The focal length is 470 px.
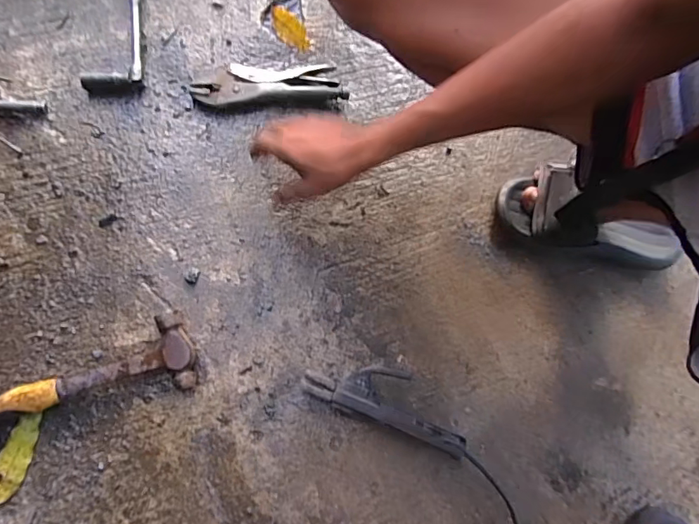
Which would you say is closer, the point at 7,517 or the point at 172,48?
the point at 7,517

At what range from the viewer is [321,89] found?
0.650 meters

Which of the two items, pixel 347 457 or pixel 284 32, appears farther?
pixel 284 32

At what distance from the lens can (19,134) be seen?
58.3 centimetres

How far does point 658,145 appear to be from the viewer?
0.427 meters

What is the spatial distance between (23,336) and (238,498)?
1.045 feet

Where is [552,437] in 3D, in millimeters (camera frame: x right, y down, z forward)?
(248, 219, 604)

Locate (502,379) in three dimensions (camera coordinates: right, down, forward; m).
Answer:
(0.189, 0.149, 0.609)

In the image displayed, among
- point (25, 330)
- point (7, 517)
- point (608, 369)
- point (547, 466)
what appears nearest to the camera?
point (7, 517)

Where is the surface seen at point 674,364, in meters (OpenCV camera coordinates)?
(0.434, 0.139, 0.680)

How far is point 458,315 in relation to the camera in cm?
62.2

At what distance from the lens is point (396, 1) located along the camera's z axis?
1.454ft

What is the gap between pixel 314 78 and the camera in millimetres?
656

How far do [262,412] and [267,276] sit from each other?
164mm

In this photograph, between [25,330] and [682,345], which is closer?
[25,330]

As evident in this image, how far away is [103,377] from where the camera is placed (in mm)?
501

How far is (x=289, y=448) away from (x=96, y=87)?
52.5 centimetres

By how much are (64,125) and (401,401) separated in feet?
1.837

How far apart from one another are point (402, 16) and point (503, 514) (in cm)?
54.4

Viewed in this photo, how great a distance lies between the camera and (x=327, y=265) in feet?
1.952

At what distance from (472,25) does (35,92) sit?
552 millimetres

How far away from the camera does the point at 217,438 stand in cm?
51.6

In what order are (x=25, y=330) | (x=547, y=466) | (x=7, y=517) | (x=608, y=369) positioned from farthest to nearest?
(x=608, y=369) > (x=547, y=466) > (x=25, y=330) > (x=7, y=517)
